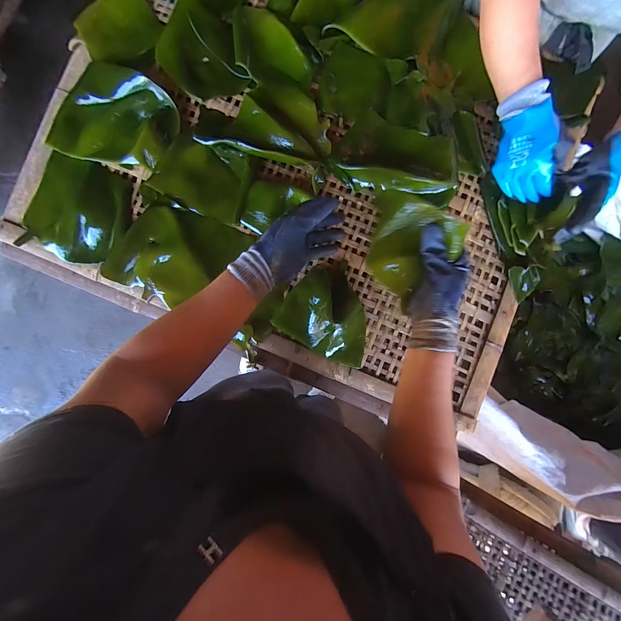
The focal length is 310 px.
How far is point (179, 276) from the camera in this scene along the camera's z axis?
587 millimetres

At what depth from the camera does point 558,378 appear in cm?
121.6

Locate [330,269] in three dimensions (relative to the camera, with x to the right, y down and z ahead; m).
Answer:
(0.039, -0.079, 0.583)

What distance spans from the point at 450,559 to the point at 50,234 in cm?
77.5

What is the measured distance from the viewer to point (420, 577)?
0.220 metres

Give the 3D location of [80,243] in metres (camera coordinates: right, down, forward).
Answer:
(-0.440, -0.128, 0.584)

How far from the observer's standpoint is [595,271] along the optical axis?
4.124ft

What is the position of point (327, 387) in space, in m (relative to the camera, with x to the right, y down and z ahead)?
(0.034, 0.159, 0.630)

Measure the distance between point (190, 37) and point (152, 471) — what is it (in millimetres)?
760

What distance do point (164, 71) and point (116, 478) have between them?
27.59 inches

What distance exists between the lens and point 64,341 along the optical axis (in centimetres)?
148.8

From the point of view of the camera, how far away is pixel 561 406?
4.011 feet

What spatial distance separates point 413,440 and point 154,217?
58.3cm

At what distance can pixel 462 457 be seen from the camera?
1145 millimetres

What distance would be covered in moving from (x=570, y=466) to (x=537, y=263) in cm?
79.9

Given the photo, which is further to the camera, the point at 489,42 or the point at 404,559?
the point at 489,42

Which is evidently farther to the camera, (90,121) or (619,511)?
(619,511)

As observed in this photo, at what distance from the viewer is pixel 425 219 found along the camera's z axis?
44.1 cm

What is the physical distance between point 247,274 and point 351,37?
56.8cm

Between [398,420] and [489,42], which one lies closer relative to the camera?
[398,420]

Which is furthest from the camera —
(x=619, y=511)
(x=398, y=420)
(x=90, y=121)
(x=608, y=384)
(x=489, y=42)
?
(x=608, y=384)

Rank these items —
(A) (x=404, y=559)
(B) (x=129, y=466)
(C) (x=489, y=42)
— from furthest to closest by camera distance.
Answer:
(C) (x=489, y=42), (B) (x=129, y=466), (A) (x=404, y=559)

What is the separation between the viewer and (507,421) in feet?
2.757
